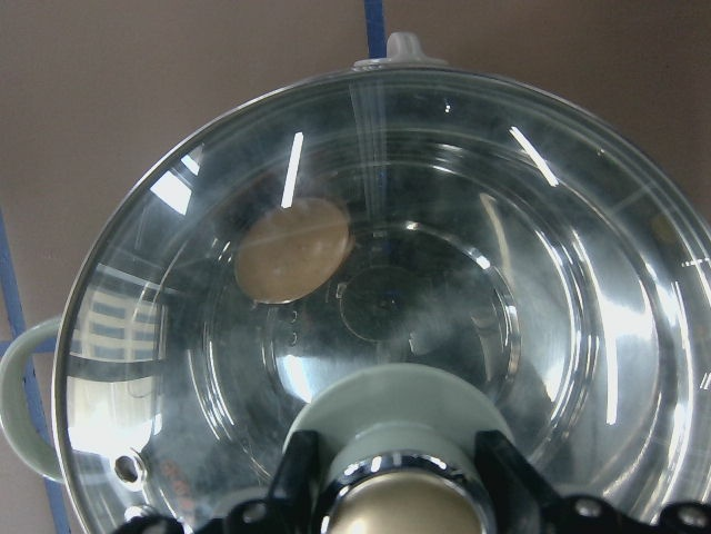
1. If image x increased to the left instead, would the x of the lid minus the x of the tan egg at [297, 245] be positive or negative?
negative
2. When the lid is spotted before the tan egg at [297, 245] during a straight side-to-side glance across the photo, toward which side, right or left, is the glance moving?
left
